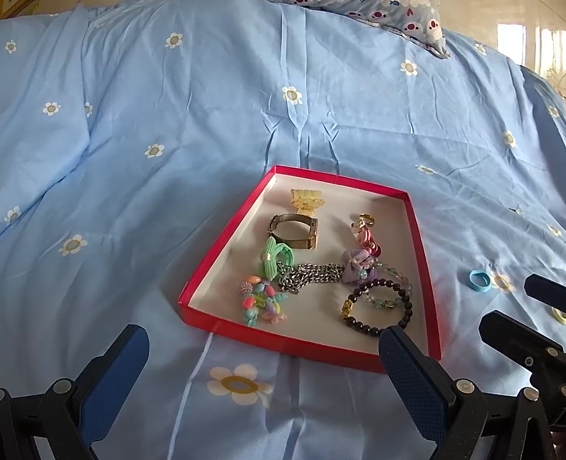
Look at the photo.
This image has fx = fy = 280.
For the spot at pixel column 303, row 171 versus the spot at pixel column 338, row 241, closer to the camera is the spot at pixel column 338, row 241.
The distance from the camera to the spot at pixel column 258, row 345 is 8 inches.
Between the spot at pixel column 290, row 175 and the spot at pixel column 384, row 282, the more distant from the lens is the spot at pixel column 290, row 175.
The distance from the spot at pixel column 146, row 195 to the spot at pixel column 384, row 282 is 15 inches.
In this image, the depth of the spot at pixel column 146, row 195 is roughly 16 inches.
